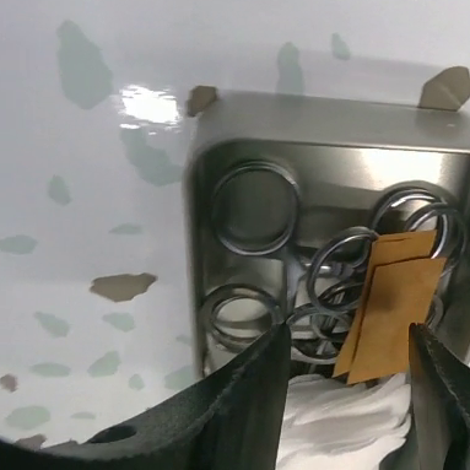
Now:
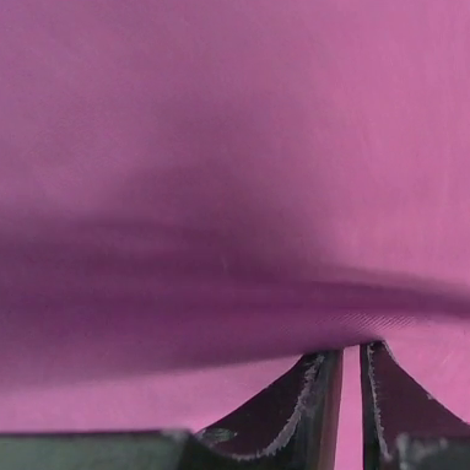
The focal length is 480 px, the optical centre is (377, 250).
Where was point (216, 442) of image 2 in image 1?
on the gripper
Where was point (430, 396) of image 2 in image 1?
on the gripper
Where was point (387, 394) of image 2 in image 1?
on the gripper
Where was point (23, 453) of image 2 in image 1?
on the gripper
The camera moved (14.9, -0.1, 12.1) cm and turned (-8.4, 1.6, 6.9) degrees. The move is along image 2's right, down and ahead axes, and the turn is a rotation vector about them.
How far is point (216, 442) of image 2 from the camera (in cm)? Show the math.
In image 1: it moves with the camera, so can't triangulate
Estimated depth ≈ 6.6 cm
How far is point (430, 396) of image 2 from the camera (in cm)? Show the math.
In image 1: it moves with the camera, so can't triangulate
Estimated depth ≈ 8.9 cm
